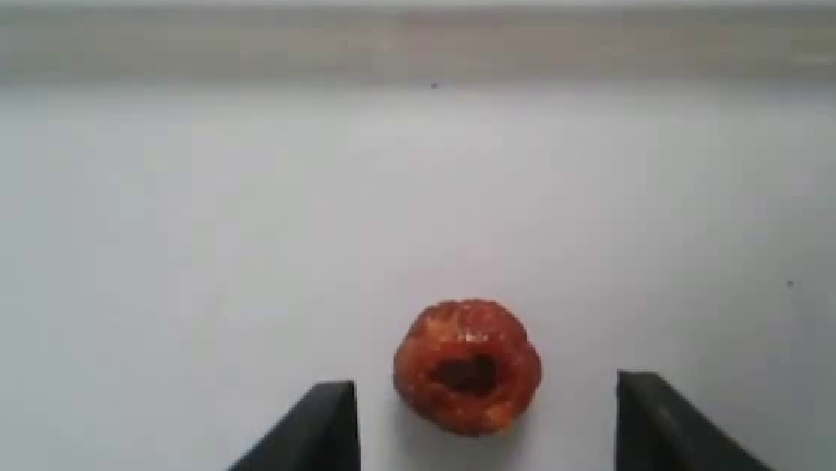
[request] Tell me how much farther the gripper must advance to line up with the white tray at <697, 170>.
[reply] 0.044 meters
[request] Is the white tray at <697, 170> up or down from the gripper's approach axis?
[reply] Up
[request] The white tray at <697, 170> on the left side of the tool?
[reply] No
